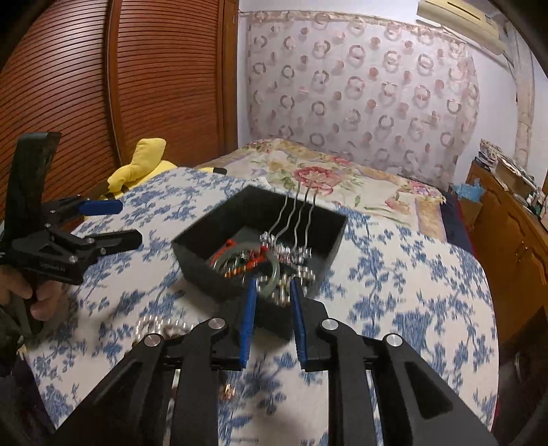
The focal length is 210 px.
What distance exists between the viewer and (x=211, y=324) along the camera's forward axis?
7.4 centimetres

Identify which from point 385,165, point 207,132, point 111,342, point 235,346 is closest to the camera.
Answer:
point 235,346

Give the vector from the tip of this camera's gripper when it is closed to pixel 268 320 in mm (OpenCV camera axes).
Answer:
(-5, 34, 28)

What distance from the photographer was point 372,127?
161.3cm

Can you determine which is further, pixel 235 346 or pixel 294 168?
pixel 294 168

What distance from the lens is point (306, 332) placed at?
76mm

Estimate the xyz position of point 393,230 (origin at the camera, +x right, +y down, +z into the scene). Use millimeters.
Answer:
(186, -1, 287)

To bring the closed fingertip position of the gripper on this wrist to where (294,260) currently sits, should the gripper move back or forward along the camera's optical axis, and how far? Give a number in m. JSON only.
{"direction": "forward", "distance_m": 0.092}

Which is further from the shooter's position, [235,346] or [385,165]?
[385,165]

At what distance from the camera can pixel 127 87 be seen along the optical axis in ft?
1.830

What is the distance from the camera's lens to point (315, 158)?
1.289 m

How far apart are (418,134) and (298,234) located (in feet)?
6.403

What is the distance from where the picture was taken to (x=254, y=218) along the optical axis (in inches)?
10.68

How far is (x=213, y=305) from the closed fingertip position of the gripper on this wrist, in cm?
9.3

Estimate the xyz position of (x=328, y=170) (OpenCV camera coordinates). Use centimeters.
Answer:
(32.1, -35.0, 115.3)

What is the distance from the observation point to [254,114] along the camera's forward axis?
203.0 cm

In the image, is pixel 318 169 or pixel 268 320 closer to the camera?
pixel 268 320

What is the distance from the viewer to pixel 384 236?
10.84 inches

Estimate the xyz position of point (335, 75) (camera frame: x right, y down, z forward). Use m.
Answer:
(0.566, -1.412, 1.475)

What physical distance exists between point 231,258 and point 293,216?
0.086 metres

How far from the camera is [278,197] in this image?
0.245 meters

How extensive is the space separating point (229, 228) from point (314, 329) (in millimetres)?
192

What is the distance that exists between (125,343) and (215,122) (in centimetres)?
131.3

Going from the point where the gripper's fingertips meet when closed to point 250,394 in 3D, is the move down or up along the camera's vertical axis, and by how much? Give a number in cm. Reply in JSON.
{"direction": "down", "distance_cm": 8.9}

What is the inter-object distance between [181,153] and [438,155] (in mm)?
2085

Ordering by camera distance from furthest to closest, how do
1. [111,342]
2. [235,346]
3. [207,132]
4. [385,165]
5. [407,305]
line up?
[385,165], [207,132], [407,305], [111,342], [235,346]

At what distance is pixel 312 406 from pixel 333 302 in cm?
10.5
